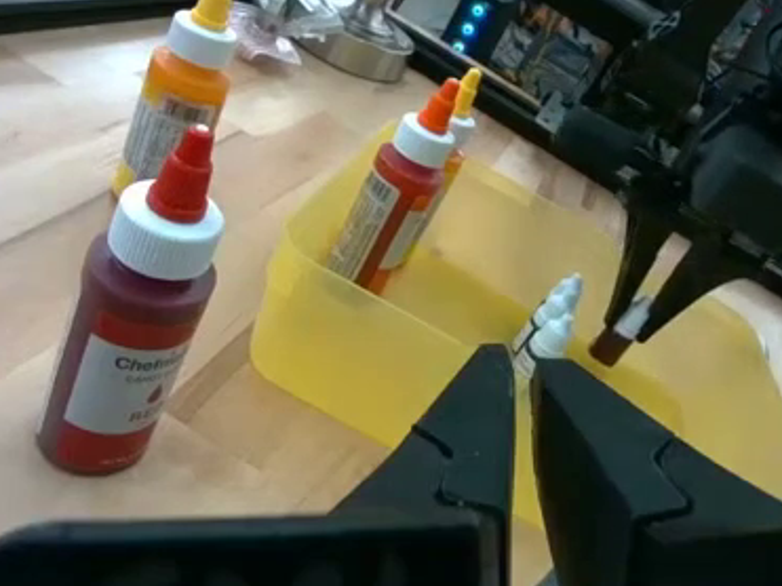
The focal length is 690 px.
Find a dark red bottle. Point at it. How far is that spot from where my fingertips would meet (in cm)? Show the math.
Where the fingertips would meet: pixel (530, 379), depth: about 11.0 cm
Dark red bottle: pixel (142, 304), depth: about 18.8 cm
Ahead = object depth - fingertip depth = 18.8 - 11.0 = 7.8 cm
Right of the fingertips: about -10.0 cm
Down from the fingertips: about -0.7 cm
Straight-line distance = sqrt(ahead^2 + right^2 + down^2) = sqrt(7.8^2 + (-10.0)^2 + (-0.7)^2) = 12.7 cm
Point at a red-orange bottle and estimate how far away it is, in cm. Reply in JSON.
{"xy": [401, 188], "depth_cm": 33.8}
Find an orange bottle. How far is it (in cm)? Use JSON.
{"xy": [184, 83], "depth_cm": 30.8}
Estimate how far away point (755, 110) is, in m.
0.34
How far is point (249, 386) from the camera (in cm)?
29.1
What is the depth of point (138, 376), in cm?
20.3
